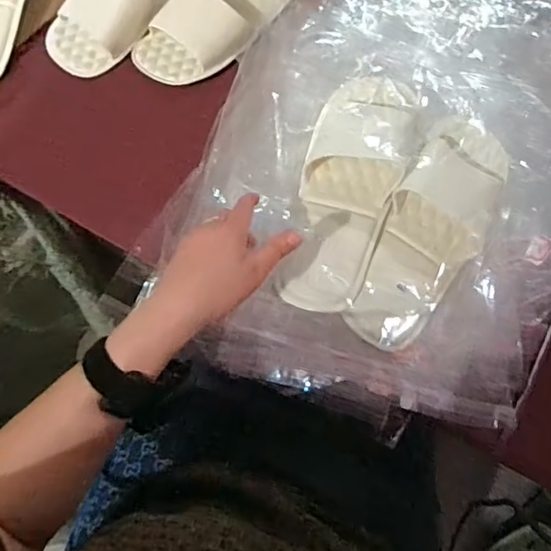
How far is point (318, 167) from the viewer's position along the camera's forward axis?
540mm

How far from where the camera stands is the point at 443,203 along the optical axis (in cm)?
51.9

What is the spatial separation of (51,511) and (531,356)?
1.458ft

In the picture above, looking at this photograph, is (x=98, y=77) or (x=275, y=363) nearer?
(x=275, y=363)

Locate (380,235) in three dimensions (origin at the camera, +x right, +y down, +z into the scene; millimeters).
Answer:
(113, -43, 520)

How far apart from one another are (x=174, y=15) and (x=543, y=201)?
0.507 meters

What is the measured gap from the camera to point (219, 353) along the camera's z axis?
507 millimetres

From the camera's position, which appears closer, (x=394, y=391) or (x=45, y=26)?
(x=394, y=391)

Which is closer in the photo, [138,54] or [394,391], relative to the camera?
[394,391]

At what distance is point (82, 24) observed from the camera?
615mm

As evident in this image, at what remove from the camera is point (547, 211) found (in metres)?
0.540

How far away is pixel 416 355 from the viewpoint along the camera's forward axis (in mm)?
516

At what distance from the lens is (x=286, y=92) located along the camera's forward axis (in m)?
0.535

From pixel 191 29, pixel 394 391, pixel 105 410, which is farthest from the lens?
pixel 191 29

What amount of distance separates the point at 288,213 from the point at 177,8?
30.1cm

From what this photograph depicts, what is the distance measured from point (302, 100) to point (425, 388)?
338 mm

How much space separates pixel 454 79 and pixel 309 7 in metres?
0.201

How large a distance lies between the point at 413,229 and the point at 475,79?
208 millimetres

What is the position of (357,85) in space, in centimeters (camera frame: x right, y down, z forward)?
(9.6, -22.4, 55.2)

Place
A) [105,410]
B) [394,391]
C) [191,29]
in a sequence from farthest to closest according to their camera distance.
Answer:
[191,29] > [394,391] > [105,410]

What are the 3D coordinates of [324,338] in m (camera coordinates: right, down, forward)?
(0.052, 0.062, 0.513)

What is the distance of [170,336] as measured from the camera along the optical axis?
0.411m

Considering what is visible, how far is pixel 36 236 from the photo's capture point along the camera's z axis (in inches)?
25.28
